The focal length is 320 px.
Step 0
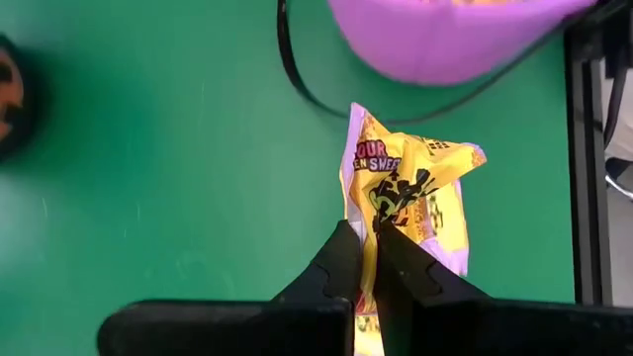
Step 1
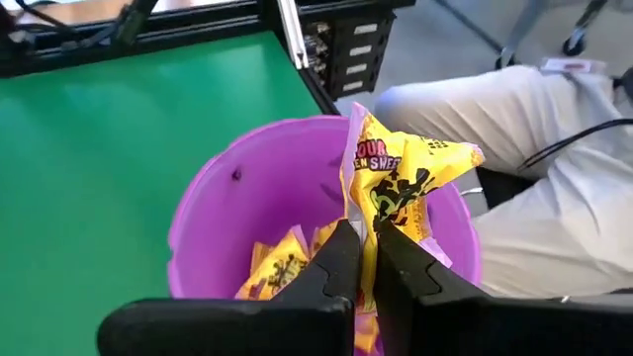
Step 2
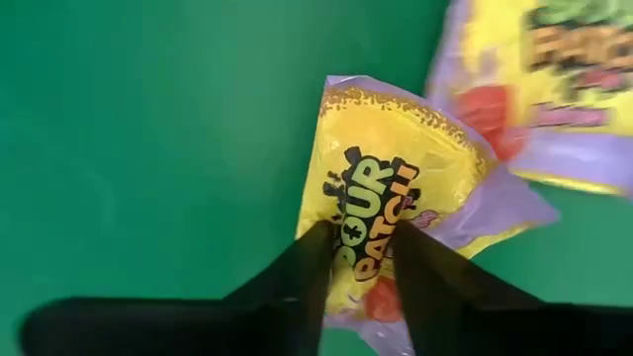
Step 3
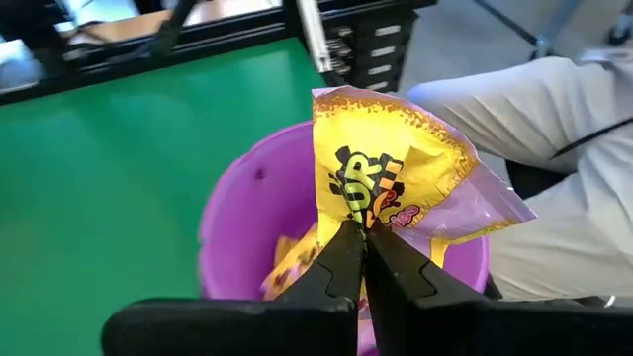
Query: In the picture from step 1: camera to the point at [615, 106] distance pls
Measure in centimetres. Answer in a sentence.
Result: The point at [615, 106] has a depth from the camera of 56.0 centimeters.
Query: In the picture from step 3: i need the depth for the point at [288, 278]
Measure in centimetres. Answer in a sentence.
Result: The estimated depth of the point at [288, 278] from the camera is 24.0 centimeters.
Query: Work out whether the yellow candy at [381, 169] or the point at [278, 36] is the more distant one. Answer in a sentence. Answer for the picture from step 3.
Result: Between the yellow candy at [381, 169] and the point at [278, 36], the one lying at greater depth is the point at [278, 36].
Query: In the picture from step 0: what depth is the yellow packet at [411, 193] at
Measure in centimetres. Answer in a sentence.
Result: Along the camera's viewing axis, the yellow packet at [411, 193] is 9.8 centimeters out.
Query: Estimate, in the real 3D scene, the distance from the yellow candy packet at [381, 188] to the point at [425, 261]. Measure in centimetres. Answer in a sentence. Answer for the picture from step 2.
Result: Going straight from the yellow candy packet at [381, 188] to the point at [425, 261] covers 2.4 centimeters.
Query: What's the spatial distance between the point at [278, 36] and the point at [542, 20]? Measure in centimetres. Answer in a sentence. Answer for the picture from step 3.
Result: The straight-line distance between the point at [278, 36] and the point at [542, 20] is 225.3 centimeters.
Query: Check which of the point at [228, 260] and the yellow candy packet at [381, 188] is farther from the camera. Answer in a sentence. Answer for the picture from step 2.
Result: Between the point at [228, 260] and the yellow candy packet at [381, 188], the object deeper in the scene is the point at [228, 260].
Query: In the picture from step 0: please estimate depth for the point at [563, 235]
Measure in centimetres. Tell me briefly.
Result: The point at [563, 235] is at a depth of 23.9 centimeters.
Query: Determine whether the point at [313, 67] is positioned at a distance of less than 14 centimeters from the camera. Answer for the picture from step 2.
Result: Yep.
